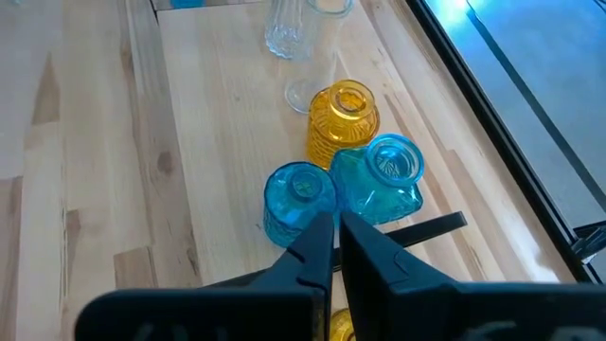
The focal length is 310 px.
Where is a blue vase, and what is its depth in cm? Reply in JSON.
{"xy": [375, 170], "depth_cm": 24.0}
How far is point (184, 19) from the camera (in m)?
0.433
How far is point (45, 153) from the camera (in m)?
0.371
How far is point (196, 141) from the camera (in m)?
0.359
